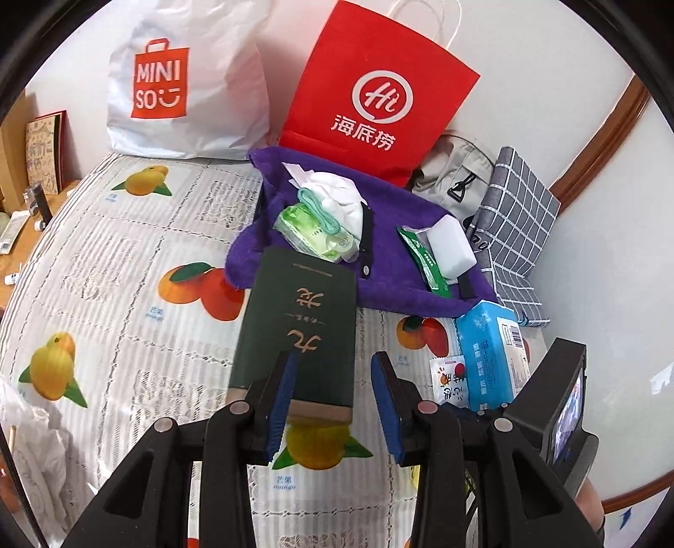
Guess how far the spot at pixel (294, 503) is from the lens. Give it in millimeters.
Around 150 mm.

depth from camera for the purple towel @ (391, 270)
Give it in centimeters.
Around 31.9 cm.

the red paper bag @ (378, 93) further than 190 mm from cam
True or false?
True.

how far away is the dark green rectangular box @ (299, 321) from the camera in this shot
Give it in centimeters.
Around 16.8 cm.

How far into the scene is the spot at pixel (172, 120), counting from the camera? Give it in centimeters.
Around 20.8 cm.

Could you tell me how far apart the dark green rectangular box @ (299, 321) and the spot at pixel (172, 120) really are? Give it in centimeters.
Around 27.6 cm.

